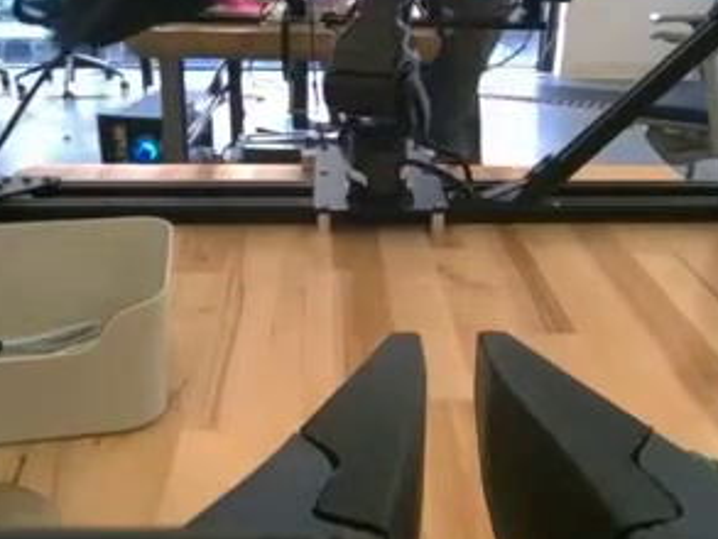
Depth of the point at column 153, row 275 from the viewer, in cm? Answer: 54.7 cm
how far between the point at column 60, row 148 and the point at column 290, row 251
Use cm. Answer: 292.6 cm
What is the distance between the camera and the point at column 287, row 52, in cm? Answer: 180.0 cm
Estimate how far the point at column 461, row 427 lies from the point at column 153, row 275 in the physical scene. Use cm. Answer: 23.4 cm
